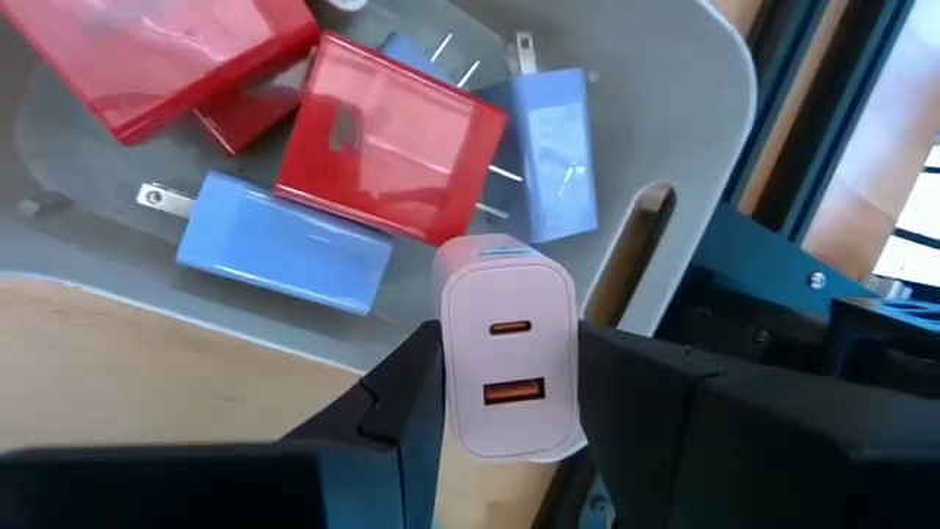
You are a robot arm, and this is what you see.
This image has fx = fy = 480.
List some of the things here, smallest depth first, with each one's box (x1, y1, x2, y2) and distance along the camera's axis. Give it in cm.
1. red charger: [0, 0, 319, 144]; 11.0 cm
2. blue charger: [137, 172, 392, 314]; 13.0 cm
3. red charger: [275, 32, 507, 245]; 13.2 cm
4. red charger: [194, 57, 310, 156]; 13.7 cm
5. gray plastic bin: [0, 0, 755, 372]; 15.7 cm
6. blue charger: [380, 32, 598, 244]; 16.0 cm

